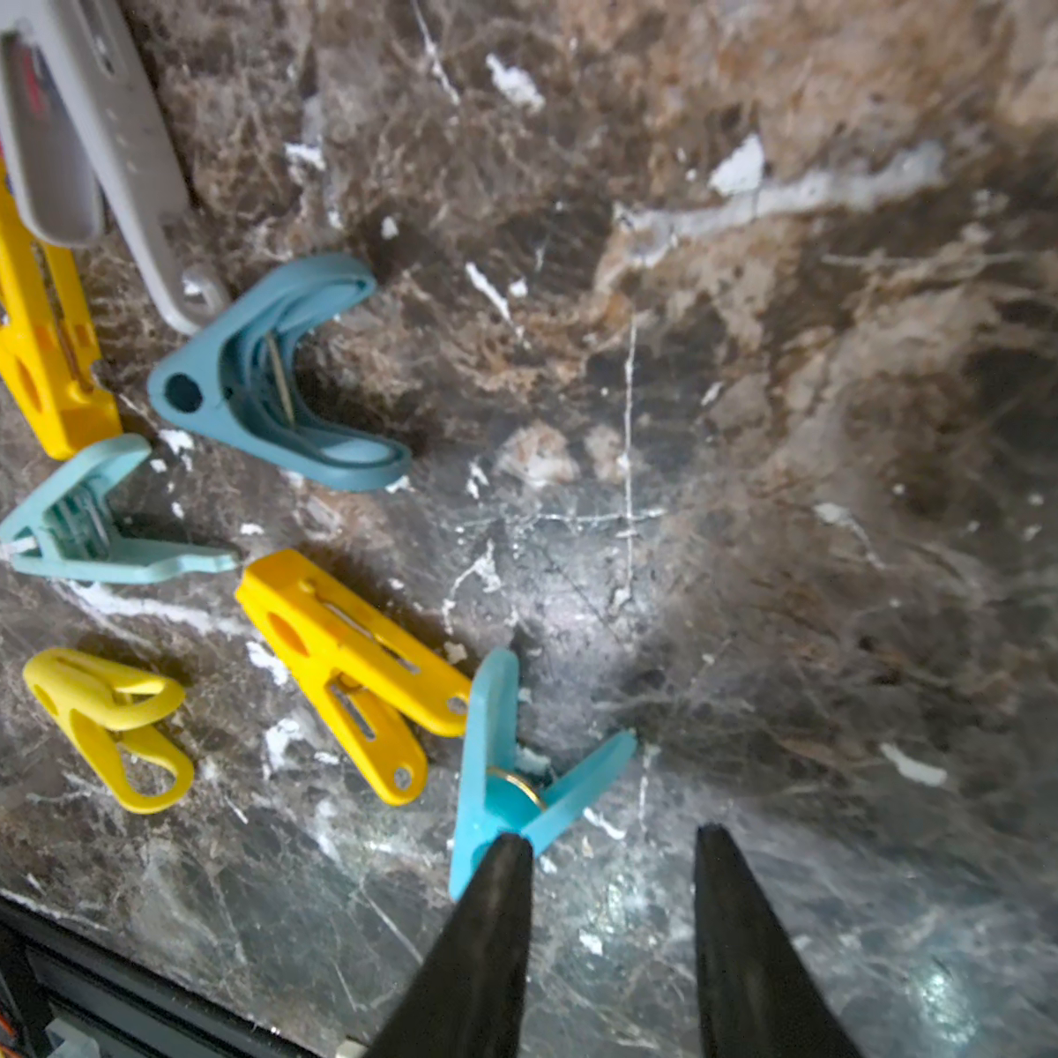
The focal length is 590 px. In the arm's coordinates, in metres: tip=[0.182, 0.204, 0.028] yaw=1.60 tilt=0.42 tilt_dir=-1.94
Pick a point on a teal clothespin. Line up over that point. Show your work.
Teal clothespin: pixel (63, 531)
Spot straight below the gripper: (653, 780)
Gap right in the image ≈ -0.145 m
Gap up in the image ≈ 0.032 m
Image right, in the arm's axes = (cos(yaw), sin(yaw)) = (cos(1.60), sin(1.60)) = (-0.029, 1.000)
Image up, in the arm's axes = (-sin(yaw), cos(yaw)) = (-1.000, -0.029)
Move = gap right × image right + gap up × image up = -0.145 × (-0.029, 1.000) + 0.032 × (-1.000, -0.029) = (-0.028, -0.146) m
Target = tip + move = (0.182, 0.204) + (-0.028, -0.146) = (0.154, 0.058) m
Distance to move = √((-0.028)² + (-0.146)²) = 0.149 m
Lined up already (within 0.02 m)? 0.149 ≥ 0.02, so no
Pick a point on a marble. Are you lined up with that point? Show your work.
Marble: pixel (933, 479)
Spot straight below the gripper: (653, 780)
Gap right in the image ≈ 0.039 m
Gap up in the image ≈ 0.058 m
Image right, in the arm's axes = (cos(yaw), sin(yaw)) = (cos(1.60), sin(1.60)) = (-0.029, 1.000)
Image up, in the arm's axes = (-sin(yaw), cos(yaw)) = (-1.000, -0.029)
Move = gap right × image right + gap up × image up = 0.039 × (-0.029, 1.000) + 0.058 × (-1.000, -0.029) = (-0.059, 0.037) m
Target = tip + move = (0.182, 0.204) + (-0.059, 0.037) = (0.123, 0.241) m
Distance to move = √((-0.059)² + 0.037²) = 0.070 m
Lined up (within 0.02 m)? 0.070 ≥ 0.02, so no
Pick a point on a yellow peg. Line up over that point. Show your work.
Yellow peg: pixel (45, 350)
Spot straight below the gripper: (653, 780)
Gap right in the image ≈ -0.134 m
Gap up in the image ≈ 0.072 m
Image right, in the arm's axes = (cos(yaw), sin(yaw)) = (cos(1.60), sin(1.60)) = (-0.029, 1.000)
Image up, in the arm's axes = (-sin(yaw), cos(yaw)) = (-1.000, -0.029)
Move = gap right × image right + gap up × image up = -0.134 × (-0.029, 1.000) + 0.072 × (-1.000, -0.029) = (-0.068, -0.136) m
Target = tip + move = (0.182, 0.204) + (-0.068, -0.136) = (0.114, 0.068) m
Distance to move = √((-0.068)² + (-0.136)²) = 0.152 m
Lined up already (within 0.02 m)? 0.152 ≥ 0.02, so no
